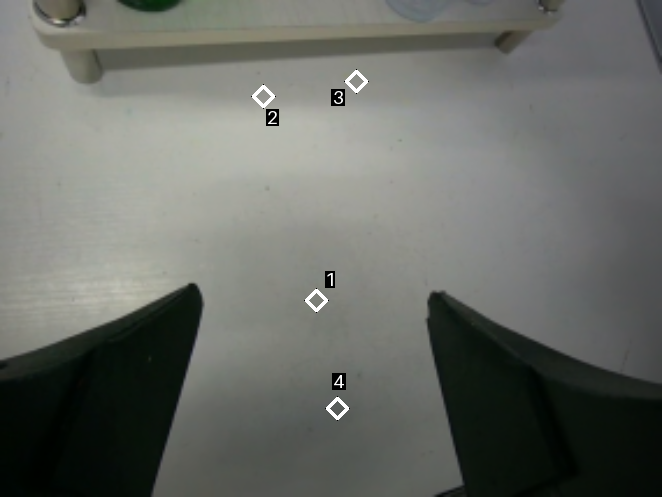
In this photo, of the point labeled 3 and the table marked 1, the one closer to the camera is the table marked 1.
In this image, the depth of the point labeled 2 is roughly 373 millimeters.
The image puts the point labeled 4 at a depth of 332 millimeters.
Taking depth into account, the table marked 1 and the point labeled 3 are 227 millimeters apart.
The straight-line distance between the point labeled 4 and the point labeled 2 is 283 millimeters.
